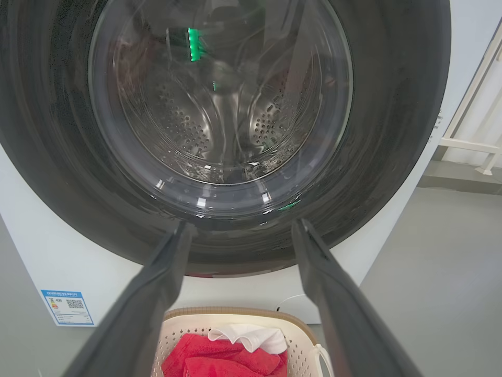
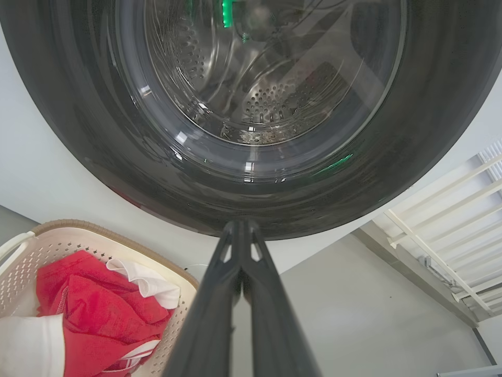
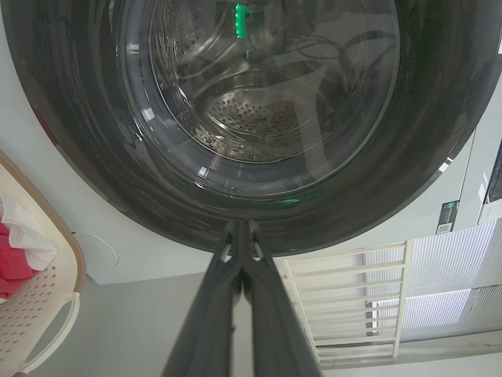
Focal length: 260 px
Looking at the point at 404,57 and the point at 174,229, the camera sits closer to the point at 404,57.
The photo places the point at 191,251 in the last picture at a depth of 429mm.
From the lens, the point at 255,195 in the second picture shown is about 403mm away.
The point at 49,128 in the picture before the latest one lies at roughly 319mm from the camera.
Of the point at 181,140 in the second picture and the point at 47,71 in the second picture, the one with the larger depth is the point at 181,140 in the second picture.
